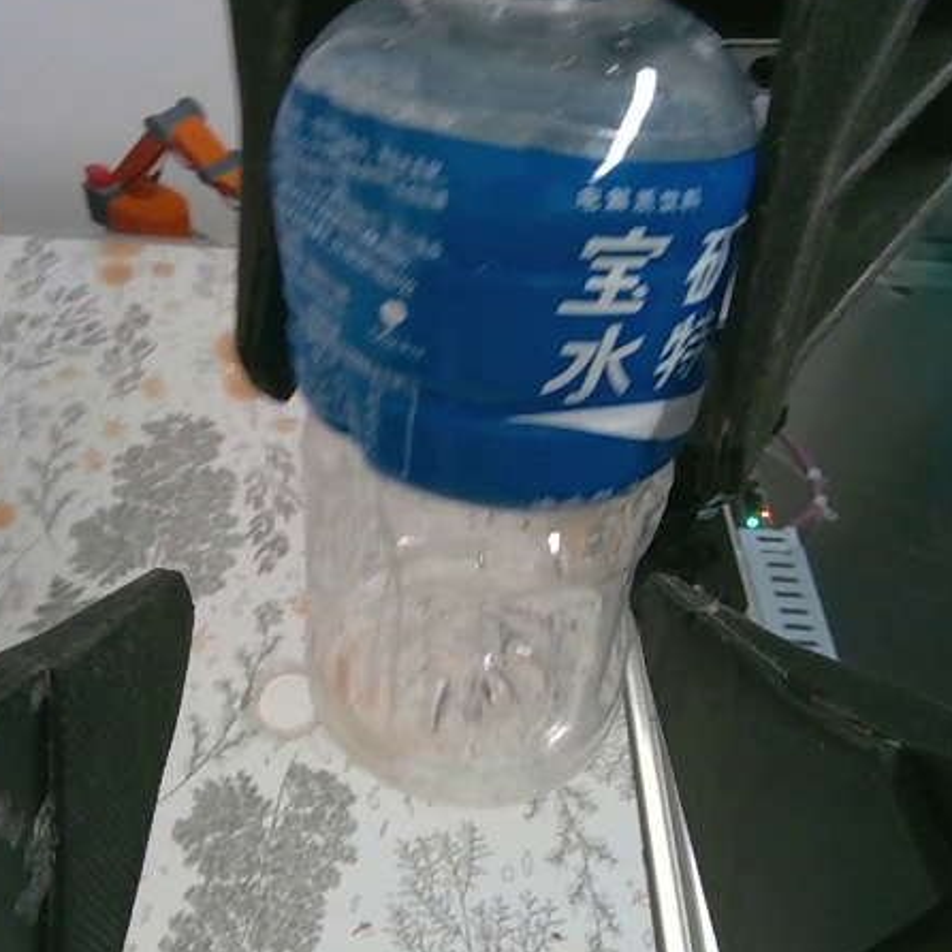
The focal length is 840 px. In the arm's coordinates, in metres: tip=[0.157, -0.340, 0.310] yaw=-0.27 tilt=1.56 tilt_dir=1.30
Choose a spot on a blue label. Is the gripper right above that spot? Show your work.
Blue label: pixel (511, 291)
Going straight down, the gripper lands at: (413, 589)
Error right in the image: about 0.008 m
Error up in the image: about -0.008 m, ignoring height (the point only appears above the landing spot because of the viewpoint)
Image right, in the arm's axes = (cos(yaw), sin(yaw)) = (cos(-0.27), sin(-0.27)) = (0.964, -0.267)
Image up, in the arm's axes = (-sin(yaw), cos(yaw)) = (0.267, 0.964)
Move = error right * image right + error up * image up = 0.008 * (0.964, -0.267) + (-0.008) * (0.267, 0.964) = (0.006, -0.010) m
New position = tip + move = (0.157, -0.340) + (0.006, -0.010) = (0.163, -0.350) m
Length of the move = sqrt(0.006^2 + (-0.010)^2) = 0.012 m
Lined up (within 0.02 m)? 0.012 < 0.02, so yes
